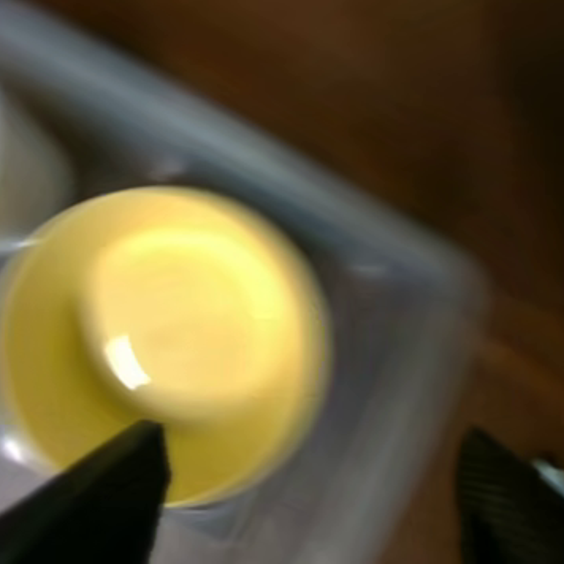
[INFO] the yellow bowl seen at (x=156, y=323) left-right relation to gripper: left
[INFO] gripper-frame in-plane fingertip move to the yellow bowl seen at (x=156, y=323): left by 6.6 cm and down by 4.2 cm
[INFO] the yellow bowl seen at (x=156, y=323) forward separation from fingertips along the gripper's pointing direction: 12.6 cm
